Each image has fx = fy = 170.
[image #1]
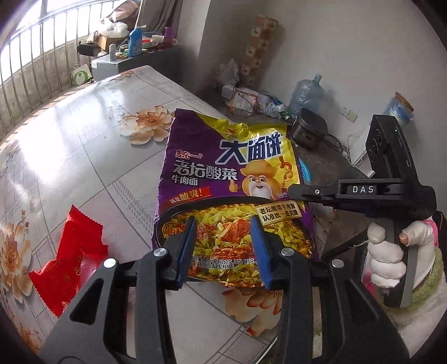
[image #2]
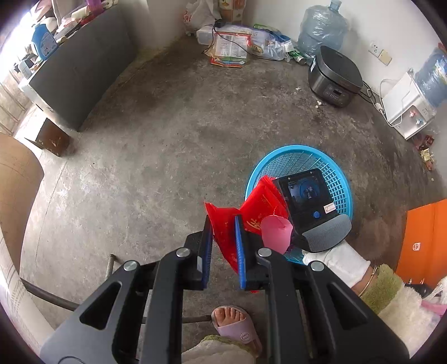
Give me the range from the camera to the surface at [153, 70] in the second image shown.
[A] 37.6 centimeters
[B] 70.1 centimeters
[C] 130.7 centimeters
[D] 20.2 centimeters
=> B
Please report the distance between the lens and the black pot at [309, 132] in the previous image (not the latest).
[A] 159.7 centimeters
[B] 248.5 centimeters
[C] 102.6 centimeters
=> C
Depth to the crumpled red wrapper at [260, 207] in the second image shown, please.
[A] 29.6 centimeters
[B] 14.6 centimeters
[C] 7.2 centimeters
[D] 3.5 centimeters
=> B
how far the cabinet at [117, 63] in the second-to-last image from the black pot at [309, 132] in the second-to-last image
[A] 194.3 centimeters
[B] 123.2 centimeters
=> B
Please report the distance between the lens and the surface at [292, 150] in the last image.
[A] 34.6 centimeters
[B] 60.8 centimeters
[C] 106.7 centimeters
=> A
